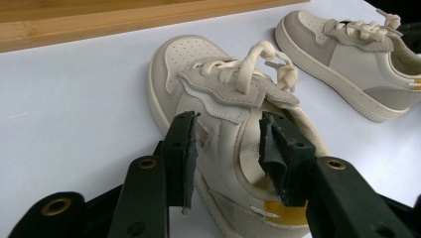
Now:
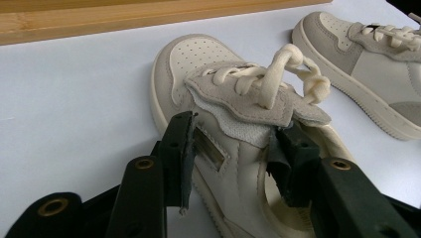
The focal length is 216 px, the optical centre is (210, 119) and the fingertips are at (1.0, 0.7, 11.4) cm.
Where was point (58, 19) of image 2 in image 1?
[60, 25]
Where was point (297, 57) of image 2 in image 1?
[269, 50]
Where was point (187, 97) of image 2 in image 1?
[179, 87]
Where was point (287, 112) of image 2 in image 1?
[260, 96]
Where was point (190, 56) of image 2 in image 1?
[183, 53]
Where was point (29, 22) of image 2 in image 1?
[34, 29]
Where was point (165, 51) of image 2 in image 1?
[161, 49]
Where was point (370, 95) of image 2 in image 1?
[347, 83]
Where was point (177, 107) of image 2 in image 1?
[170, 96]
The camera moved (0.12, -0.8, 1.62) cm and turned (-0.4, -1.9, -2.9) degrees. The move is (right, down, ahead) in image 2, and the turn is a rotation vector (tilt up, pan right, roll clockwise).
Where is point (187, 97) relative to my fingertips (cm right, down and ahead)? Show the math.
In image 1: (179, 87)
Lens distortion: small
Corrected for the turn = (179, 87) rotated by (0.4, 1.9, 2.9) degrees = (188, 84)
Shift in y = 84 - 97 = -13 px
Pixels from centre = 84 - 119 = -35 px
Depth = (focal length * move down - pixels from centre * move ahead) / shift = (216 * (-0.8) - (-35) * 1.62) / (-13) = (-172.8 - (-56.7)) / (-13) = -116.1 / (-13) = 8.9 cm
Right of the camera = (x - centre x) * depth / focal length = (187 - 210) * 8.9 / 216 = -0.9 cm
Down from the camera = (y - centre y) * depth / focal length = (97 - 119) * 8.9 / 216 = -0.9 cm
From the fingertips = (right, down, depth) - fingertips = (-0.9, -0.9, 8.9) - (1.0, 0.7, 11.4) = (-1.9, -1.6, -2.5) cm
If I closed now, would that point be between the fingertips? no
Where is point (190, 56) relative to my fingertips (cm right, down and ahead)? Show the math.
In image 1: (183, 53)
Lens distortion: small
Corrected for the turn = (183, 53) rotated by (0.4, 1.9, 2.9) degrees = (194, 50)
Shift in y = 50 - 56 = -6 px, too small to triangulate
Estimated depth: about 12.7 cm
Right of the camera = (x - centre x) * depth / focal length = (190 - 210) * 12.7 / 216 = -1.2 cm
Down from the camera = (y - centre y) * depth / focal length = (56 - 119) * 12.7 / 216 = -3.7 cm
From the fingertips = (right, down, depth) - fingertips = (-1.2, -3.7, 12.7) - (1.0, 0.7, 11.4) = (-2.2, -4.4, 1.3) cm
If I closed now, would that point be between the fingertips? no
